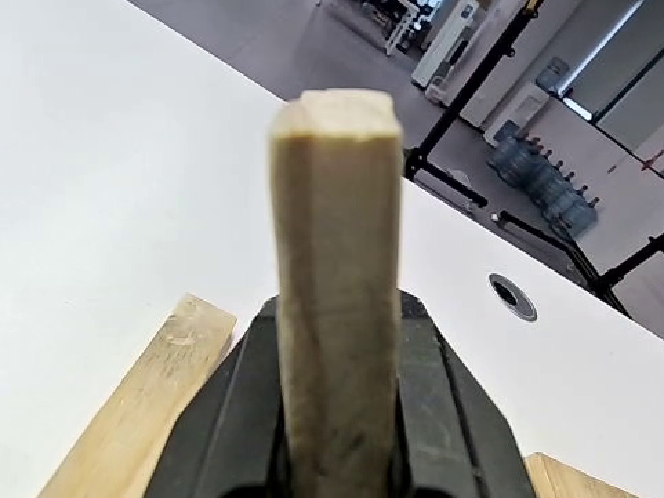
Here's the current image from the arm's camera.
Is the short pale wooden crossbar @ (338, 217) set back farther from the camera than the point at (57, 409)?
nope
the point at (464, 323) further than 30 inches from cam
nope
What's the depth to the point at (198, 324)?
6.7 inches
Need depth of the point at (204, 276) from the camera.
8.4 inches
What distance is the point at (486, 312) from the camera at?
13.6 inches
what's the real distance the short pale wooden crossbar @ (338, 217) to the point at (57, 409)
5.5 inches
Camera-to-point at (148, 374) range?
5.8 inches
how far away is the point at (95, 472) from the camera in this shot
4.7 inches
